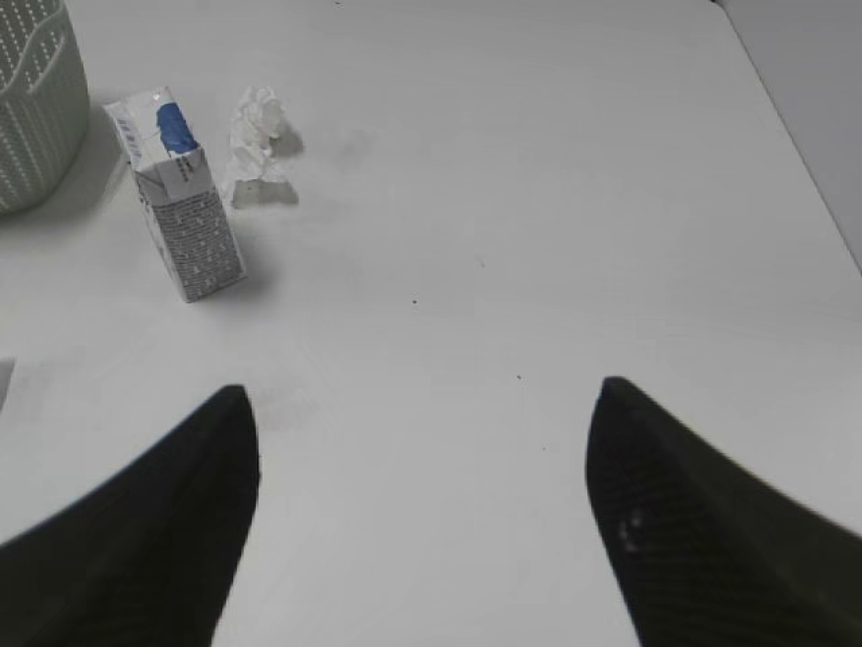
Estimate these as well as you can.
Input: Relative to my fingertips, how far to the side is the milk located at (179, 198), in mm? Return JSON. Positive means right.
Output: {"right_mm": -123}
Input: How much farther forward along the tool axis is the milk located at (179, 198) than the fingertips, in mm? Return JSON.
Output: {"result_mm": 237}
